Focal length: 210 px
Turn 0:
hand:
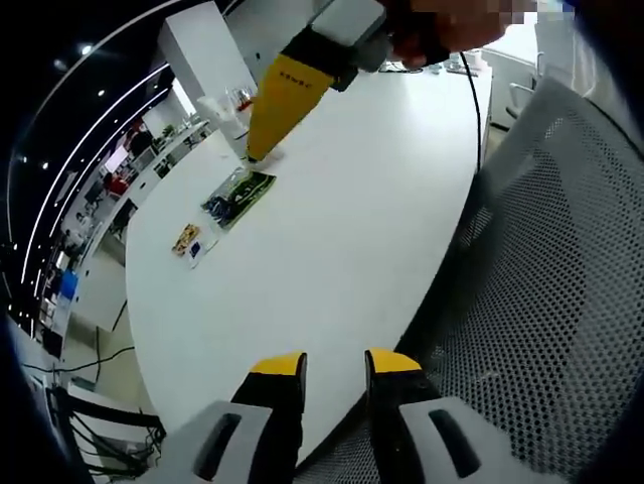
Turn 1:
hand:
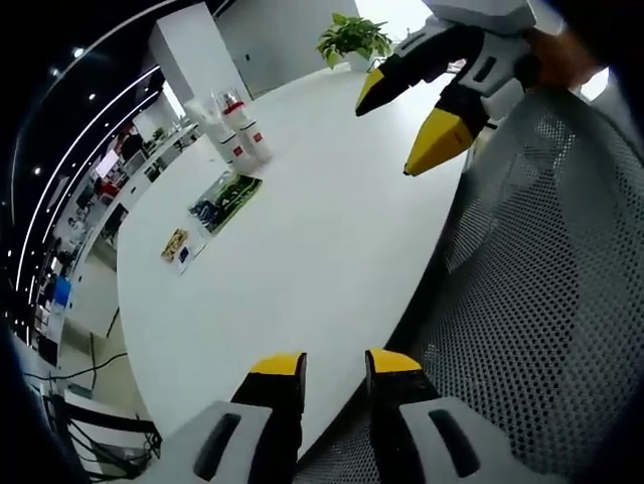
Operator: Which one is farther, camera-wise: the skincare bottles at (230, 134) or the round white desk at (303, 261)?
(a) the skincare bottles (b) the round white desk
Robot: (a)
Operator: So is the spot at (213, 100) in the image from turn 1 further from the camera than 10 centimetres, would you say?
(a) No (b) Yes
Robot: (b)
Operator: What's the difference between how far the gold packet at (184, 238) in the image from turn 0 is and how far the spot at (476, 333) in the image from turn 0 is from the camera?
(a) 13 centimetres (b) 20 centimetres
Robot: (b)
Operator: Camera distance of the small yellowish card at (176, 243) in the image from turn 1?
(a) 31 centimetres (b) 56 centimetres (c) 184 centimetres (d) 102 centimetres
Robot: (a)
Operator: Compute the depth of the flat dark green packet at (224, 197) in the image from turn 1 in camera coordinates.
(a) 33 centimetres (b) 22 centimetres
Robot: (a)
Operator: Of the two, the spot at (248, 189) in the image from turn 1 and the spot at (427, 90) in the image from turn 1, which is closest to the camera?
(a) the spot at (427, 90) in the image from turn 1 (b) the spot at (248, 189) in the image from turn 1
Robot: (b)
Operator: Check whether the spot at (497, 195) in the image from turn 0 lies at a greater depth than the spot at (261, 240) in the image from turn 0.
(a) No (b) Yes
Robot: (a)
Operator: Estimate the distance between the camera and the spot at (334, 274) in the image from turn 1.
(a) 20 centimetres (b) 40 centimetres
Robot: (a)
